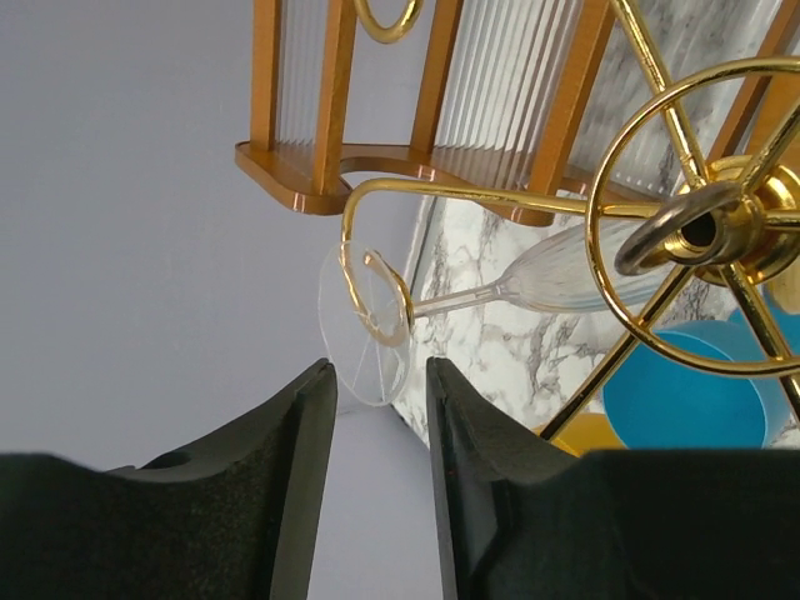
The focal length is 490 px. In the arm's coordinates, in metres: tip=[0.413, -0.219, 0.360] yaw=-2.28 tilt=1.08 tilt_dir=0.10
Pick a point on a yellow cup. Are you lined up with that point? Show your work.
Yellow cup: pixel (590, 431)
Spot straight below the gripper: (775, 269)
Gap right in the image ≈ -0.057 m
Gap up in the image ≈ -0.109 m
Image right, in the arm's axes = (cos(yaw), sin(yaw)) = (cos(-2.28), sin(-2.28)) = (-0.651, -0.759)
Image up, in the arm's axes = (-sin(yaw), cos(yaw)) = (0.759, -0.651)
Move = gap right × image right + gap up × image up = -0.057 × (-0.651, -0.759) + (-0.109) × (0.759, -0.651) = (-0.046, 0.114) m
Target = tip + move = (0.413, -0.219) + (-0.046, 0.114) = (0.367, -0.105) m
Distance to move = √((-0.046)² + 0.114²) = 0.123 m
Lined up (within 0.02 m)? 0.123 ≥ 0.02, so no
